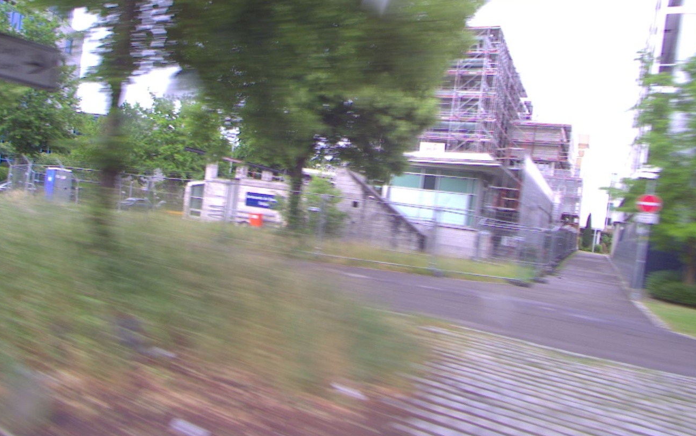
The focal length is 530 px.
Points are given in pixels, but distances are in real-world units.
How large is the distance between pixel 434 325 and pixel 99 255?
15.7 feet

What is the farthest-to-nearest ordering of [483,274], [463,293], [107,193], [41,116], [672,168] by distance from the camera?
[41,116], [672,168], [483,274], [463,293], [107,193]

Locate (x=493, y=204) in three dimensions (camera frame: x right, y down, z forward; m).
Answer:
(8.06, -0.70, 29.69)

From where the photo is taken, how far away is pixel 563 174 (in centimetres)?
6371

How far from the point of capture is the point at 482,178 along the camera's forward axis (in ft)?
94.5

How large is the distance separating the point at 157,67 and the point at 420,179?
24541mm

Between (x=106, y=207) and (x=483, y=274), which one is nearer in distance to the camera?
(x=106, y=207)

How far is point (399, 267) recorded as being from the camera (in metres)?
16.1

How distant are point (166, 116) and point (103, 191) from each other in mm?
42097

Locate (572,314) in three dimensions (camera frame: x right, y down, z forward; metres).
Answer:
(4.62, 1.92, 11.03)

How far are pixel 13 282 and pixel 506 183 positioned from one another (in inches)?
1234

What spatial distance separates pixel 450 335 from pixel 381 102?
308 cm

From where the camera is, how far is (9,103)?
1235 cm

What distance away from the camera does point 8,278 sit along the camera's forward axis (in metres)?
4.37

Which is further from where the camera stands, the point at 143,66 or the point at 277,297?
the point at 143,66

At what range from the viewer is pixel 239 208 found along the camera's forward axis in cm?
3128

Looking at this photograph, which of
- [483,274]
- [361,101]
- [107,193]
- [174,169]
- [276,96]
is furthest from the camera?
[174,169]

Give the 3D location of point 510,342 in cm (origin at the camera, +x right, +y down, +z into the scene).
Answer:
(223, 164, 735)

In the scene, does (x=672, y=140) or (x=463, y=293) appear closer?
(x=463, y=293)

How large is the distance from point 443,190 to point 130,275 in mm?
26042

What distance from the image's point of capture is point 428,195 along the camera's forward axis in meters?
29.8

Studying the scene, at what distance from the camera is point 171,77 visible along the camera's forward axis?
6.49 meters

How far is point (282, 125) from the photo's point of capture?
671 cm
